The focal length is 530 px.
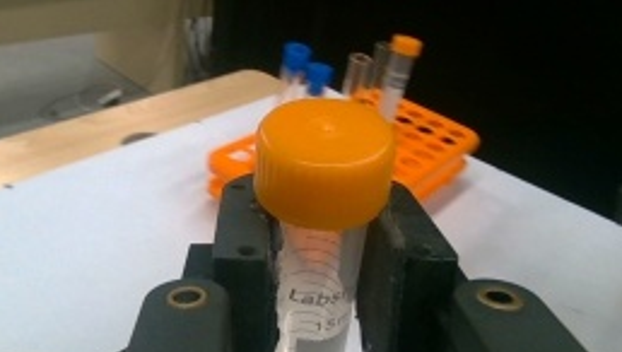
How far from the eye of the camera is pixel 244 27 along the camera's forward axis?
150.4 cm

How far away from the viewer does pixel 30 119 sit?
1.74 meters

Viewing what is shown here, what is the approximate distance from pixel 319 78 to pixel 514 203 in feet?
0.82

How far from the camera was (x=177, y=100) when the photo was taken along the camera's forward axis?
60.7 centimetres

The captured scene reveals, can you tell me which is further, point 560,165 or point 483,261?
point 560,165

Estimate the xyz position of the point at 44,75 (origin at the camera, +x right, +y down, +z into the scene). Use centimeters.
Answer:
(-106.6, -40.3, 202.2)

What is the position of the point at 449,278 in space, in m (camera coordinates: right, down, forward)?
(0.020, 0.015, 0.079)

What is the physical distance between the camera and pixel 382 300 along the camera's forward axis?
0.09m

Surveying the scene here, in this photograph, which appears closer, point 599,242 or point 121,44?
point 599,242

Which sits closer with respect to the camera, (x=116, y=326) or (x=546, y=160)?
(x=116, y=326)

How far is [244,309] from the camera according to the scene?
0.255 feet

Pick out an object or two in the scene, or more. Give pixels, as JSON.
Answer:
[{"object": "orange-capped clear tube", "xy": [319, 283]}]

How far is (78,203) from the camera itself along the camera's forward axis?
1.268 ft

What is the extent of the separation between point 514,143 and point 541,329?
109.6 cm

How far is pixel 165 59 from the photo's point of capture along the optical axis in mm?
1915

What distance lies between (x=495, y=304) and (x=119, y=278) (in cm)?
30.4

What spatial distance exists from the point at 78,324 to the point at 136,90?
1.92 metres

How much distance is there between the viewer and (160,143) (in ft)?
1.58
